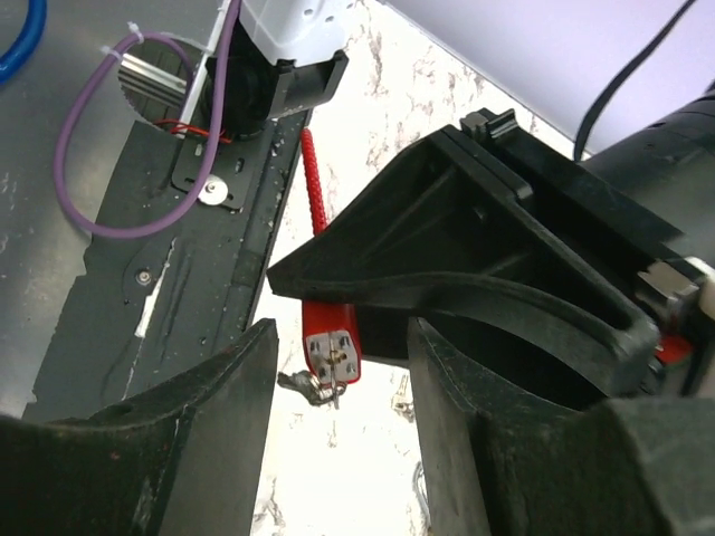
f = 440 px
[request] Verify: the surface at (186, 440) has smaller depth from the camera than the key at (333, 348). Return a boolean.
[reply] True
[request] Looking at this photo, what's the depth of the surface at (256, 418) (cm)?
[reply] About 10.9 centimeters.
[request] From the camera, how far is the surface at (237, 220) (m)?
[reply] About 0.430 meters.
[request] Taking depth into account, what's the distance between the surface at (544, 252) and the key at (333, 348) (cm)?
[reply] About 7.8 centimeters.
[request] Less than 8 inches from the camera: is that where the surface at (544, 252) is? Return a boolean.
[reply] True
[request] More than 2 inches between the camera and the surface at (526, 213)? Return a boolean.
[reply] True
